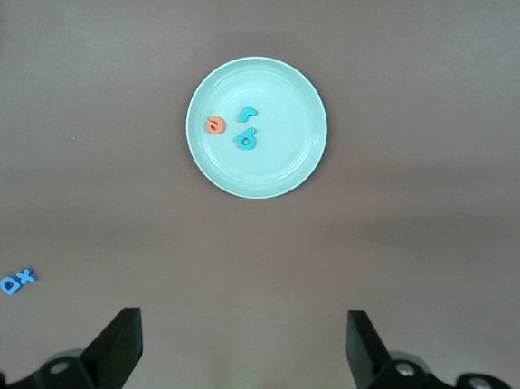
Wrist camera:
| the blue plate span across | 19.8cm. |
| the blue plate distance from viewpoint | 51.3cm. |
